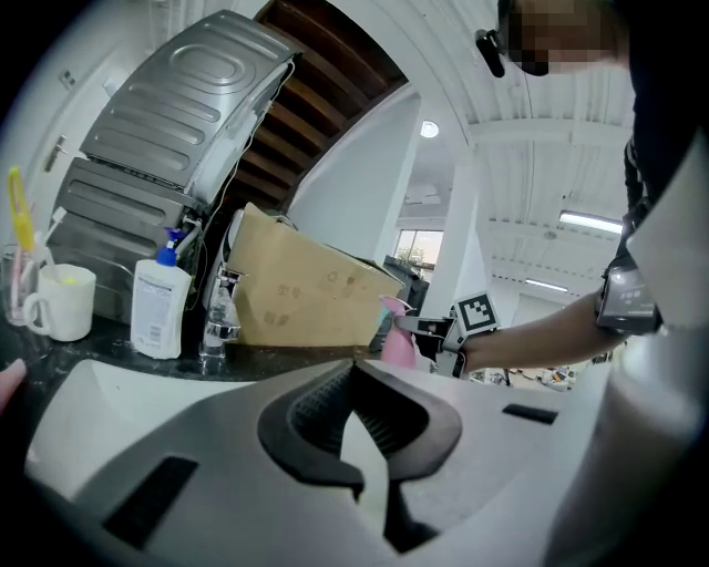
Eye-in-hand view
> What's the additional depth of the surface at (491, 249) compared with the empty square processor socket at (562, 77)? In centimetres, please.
not in this picture
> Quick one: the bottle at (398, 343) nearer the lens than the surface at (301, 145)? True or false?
true
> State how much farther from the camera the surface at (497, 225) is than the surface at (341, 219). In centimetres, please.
131
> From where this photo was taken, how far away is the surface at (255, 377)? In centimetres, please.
26
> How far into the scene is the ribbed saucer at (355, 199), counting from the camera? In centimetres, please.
no ribbed saucer visible
